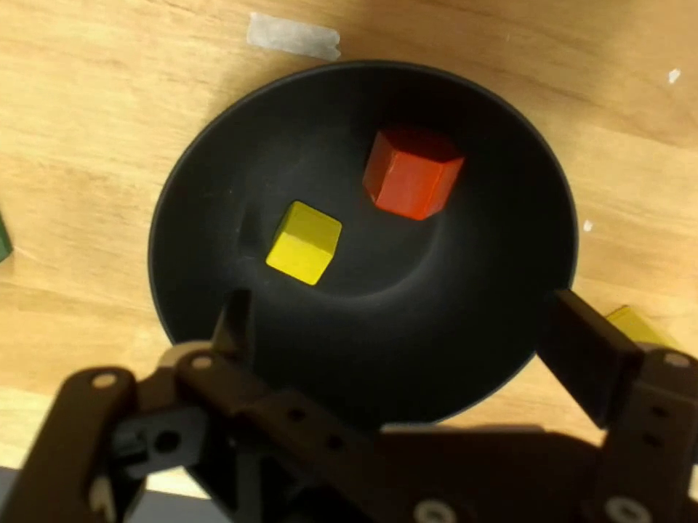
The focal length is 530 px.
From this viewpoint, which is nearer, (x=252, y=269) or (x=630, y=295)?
(x=252, y=269)

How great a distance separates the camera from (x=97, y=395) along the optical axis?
9.6cm

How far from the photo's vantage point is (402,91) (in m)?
0.208

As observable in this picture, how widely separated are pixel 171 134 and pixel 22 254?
0.107m

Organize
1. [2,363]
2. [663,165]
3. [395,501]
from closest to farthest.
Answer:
1. [395,501]
2. [663,165]
3. [2,363]

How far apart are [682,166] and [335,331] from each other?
0.189m

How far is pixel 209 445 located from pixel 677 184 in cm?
26.4

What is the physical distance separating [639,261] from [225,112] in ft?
0.769

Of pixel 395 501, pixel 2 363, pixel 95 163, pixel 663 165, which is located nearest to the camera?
pixel 395 501

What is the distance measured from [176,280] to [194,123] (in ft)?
0.252

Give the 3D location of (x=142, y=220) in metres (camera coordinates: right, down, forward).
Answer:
(-0.106, -0.021, 0.265)

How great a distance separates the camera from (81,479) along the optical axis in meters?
0.078

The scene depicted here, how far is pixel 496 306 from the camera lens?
0.836 ft

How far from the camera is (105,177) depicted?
0.832 ft

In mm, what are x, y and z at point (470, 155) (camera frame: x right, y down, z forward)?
(53, -46, 238)

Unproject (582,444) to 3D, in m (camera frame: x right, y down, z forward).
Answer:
(0.041, 0.033, 0.098)

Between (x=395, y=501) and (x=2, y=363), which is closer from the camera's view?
(x=395, y=501)

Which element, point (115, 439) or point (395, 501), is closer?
point (395, 501)

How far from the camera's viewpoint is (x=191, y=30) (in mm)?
227

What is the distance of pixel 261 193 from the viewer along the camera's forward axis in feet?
0.843

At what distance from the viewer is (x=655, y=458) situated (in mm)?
85

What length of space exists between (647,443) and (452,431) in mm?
30

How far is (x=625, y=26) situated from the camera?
0.241 m
